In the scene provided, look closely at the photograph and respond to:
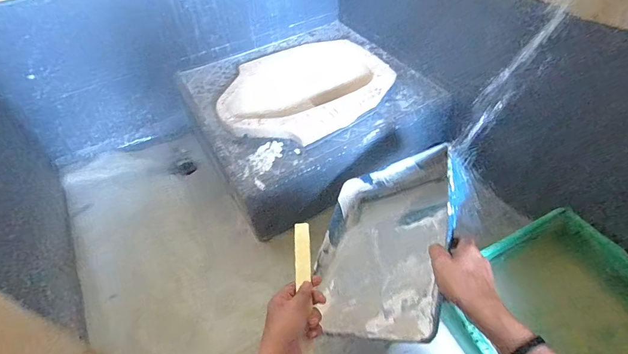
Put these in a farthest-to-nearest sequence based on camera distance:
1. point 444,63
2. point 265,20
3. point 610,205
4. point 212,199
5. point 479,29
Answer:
point 265,20 → point 212,199 → point 444,63 → point 479,29 → point 610,205

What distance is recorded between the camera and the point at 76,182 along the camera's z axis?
107.3 centimetres

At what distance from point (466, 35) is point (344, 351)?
30.93 inches

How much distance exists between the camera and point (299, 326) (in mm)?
443

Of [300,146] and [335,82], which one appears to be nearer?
[300,146]

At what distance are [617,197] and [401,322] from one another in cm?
55.7

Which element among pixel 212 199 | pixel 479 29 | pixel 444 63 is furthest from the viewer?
pixel 212 199

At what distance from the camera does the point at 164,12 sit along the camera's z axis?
1.01 m

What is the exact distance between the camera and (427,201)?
2.244ft

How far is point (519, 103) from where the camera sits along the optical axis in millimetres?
797

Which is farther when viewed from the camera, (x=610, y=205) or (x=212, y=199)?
(x=212, y=199)

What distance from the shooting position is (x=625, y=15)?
58.5 centimetres

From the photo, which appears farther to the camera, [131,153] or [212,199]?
[131,153]

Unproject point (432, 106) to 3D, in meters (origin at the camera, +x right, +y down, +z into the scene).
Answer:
(0.324, -0.194, 0.952)

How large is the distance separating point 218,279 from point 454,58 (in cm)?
83.4

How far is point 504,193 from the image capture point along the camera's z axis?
90.7cm

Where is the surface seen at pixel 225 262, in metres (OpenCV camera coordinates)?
(-0.228, 0.221, 0.893)

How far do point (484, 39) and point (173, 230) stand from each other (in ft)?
3.07

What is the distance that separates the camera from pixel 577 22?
0.63m

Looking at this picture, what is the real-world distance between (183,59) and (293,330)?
97.4 centimetres

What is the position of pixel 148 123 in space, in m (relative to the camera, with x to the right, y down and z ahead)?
(-0.567, -0.182, 1.187)

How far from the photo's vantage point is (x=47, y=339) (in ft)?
1.68

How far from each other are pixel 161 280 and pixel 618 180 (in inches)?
40.88
